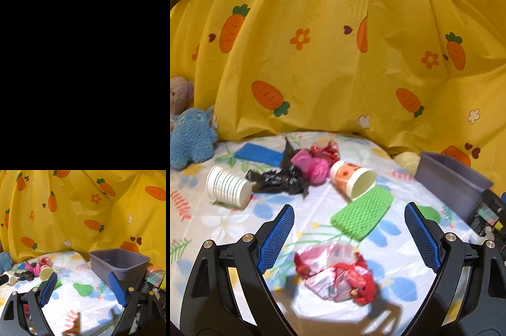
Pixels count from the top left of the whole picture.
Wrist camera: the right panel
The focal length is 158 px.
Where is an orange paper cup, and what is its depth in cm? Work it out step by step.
Pixel: (352, 179)
Edges: (346, 197), (356, 165)
Apparent span = sqrt((356 - 346)**2 + (197 - 165)**2) = 34 px
Actual span ~ 6.5 cm
Distance from the camera = focal length * actual span / apparent span = 158 * 6.5 / 34 = 30.2 cm
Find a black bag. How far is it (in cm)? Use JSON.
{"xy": [279, 179], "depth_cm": 28.9}
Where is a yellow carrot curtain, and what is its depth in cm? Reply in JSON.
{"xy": [352, 77], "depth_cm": 42.0}
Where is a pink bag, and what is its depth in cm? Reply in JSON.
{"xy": [315, 165], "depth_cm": 31.5}
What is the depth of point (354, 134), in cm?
59.8
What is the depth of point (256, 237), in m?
0.068
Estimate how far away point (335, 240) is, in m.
0.223
